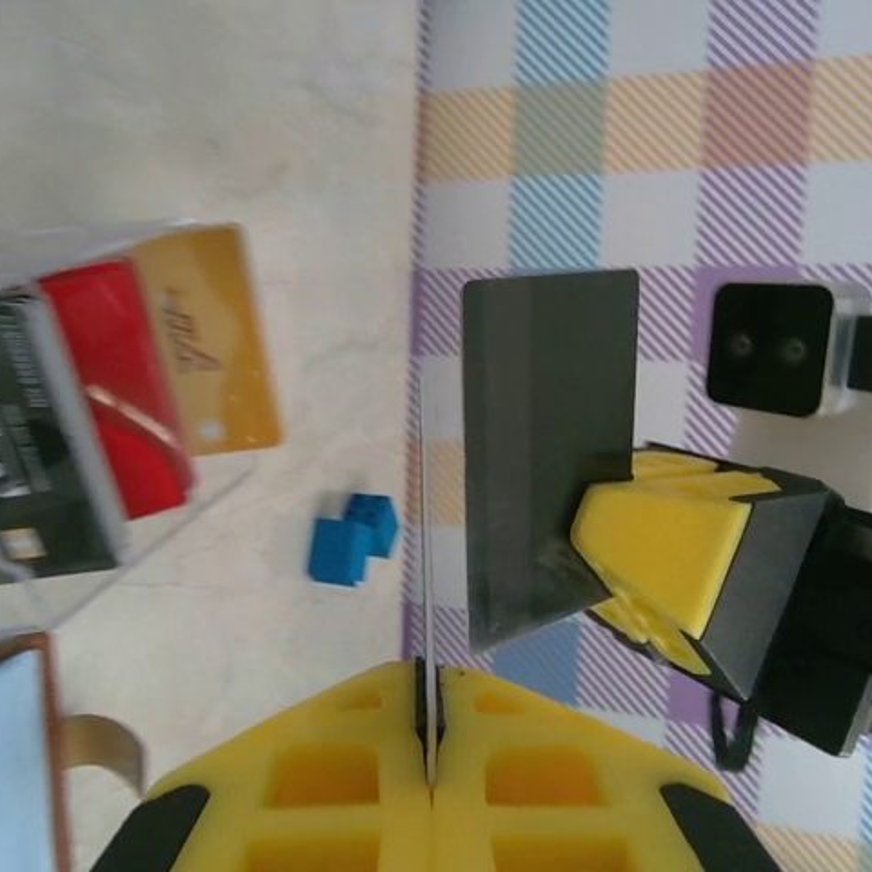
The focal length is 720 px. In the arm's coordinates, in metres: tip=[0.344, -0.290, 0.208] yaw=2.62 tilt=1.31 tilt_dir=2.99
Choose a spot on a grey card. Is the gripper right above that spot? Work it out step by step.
Grey card: pixel (547, 416)
Where the gripper would land: left of the picture
Gap right in the picture ~ 0.078 m
Gap up in the picture ~ 0.033 m
Picture right, in the arm's axes = (cos(yaw), sin(yaw)) = (cos(2.62), sin(2.62)) = (-0.867, 0.498)
Picture up, in the arm's axes = (-sin(yaw), cos(yaw)) = (-0.498, -0.867)
Move = gap right * picture right + gap up * picture up = 0.078 * (-0.867, 0.498) + 0.033 * (-0.498, -0.867) = (-0.084, 0.010) m
Goal = tip + move = (0.344, -0.290) + (-0.084, 0.010) = (0.260, -0.280) m
Distance to move = sqrt((-0.084)**2 + 0.010**2) = 0.085 m
Lined up (within 0.02 m)? 0.085 >= 0.02, so no
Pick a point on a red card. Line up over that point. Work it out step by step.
Red card: pixel (113, 389)
Where the gripper would land: left of the picture
Gap right in the picture ~ 0.106 m
Gap up in the picture ~ 0.038 m
Picture right, in the arm's axes = (cos(yaw), sin(yaw)) = (cos(2.62), sin(2.62)) = (-0.867, 0.498)
Picture up, in the arm's axes = (-sin(yaw), cos(yaw)) = (-0.498, -0.867)
Move = gap right * picture right + gap up * picture up = 0.106 * (-0.867, 0.498) + 0.038 * (-0.498, -0.867) = (-0.111, 0.020) m
Goal = tip + move = (0.344, -0.290) + (-0.111, 0.020) = (0.233, -0.270) m
Distance to move = sqrt((-0.111)**2 + 0.020**2) = 0.113 m
Lined up already (within 0.02 m)? 0.113 >= 0.02, so no
